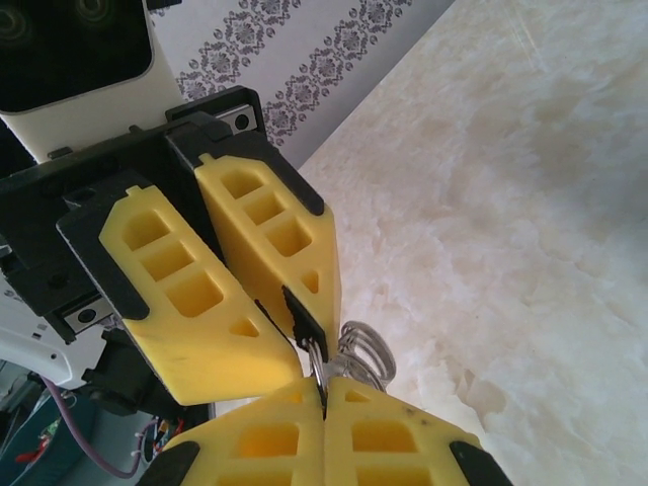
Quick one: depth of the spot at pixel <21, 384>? Approx. 1197 mm
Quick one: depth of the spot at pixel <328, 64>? Approx. 682 mm
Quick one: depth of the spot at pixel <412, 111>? Approx. 550 mm
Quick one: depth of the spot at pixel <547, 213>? Approx. 324 mm
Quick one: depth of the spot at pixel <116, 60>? Approx. 119 mm
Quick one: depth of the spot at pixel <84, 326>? Approx. 144 mm
